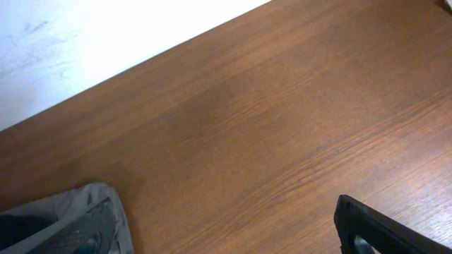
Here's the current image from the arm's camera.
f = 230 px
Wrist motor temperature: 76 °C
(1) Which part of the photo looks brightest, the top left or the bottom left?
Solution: The top left
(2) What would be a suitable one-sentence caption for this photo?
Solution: A gripper hovers over a mostly bare brown wooden surface with some grey fabric at one corner.
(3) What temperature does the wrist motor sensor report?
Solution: 76 °C
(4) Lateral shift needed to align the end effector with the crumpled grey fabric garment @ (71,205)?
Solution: It's 10.4 inches left.
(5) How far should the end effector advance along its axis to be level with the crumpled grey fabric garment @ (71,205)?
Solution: 8.6 inches.
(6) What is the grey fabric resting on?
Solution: The brown wooden surface
